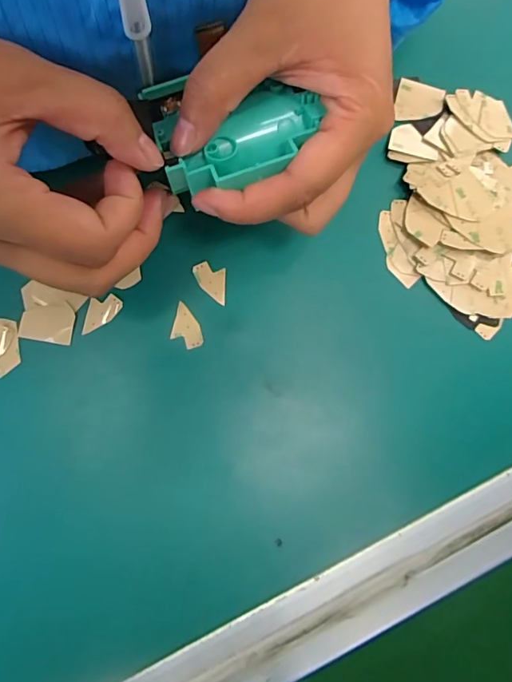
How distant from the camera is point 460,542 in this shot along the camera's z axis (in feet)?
0.868

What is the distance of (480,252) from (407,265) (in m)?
0.040

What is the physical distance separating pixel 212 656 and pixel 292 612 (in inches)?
1.77

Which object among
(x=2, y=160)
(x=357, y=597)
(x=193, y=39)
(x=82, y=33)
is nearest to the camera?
(x=2, y=160)

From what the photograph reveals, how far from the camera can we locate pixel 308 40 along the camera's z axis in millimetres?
173

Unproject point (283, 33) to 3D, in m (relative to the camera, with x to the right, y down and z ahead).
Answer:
(0.011, -0.120, 0.173)

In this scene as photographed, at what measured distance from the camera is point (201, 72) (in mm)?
170

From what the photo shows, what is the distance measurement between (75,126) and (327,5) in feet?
0.350

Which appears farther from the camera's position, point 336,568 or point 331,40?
point 336,568

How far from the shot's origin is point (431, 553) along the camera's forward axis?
0.262m

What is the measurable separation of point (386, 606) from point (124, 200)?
23.4 centimetres

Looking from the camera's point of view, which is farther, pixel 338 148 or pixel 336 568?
pixel 336 568

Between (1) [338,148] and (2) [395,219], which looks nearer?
(1) [338,148]

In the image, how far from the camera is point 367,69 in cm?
17.7

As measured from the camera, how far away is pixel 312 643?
0.823 feet

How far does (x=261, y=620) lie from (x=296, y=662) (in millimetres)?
25

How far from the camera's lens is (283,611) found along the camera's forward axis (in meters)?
0.253

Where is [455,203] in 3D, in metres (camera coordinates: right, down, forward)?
(0.115, -0.080, 0.271)

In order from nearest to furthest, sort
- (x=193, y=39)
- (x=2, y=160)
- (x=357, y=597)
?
(x=2, y=160)
(x=193, y=39)
(x=357, y=597)

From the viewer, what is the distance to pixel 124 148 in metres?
0.170

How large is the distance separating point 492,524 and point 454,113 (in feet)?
0.782

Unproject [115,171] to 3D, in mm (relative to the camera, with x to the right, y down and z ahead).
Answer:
(-56, -68, 177)

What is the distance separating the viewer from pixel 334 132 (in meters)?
0.183
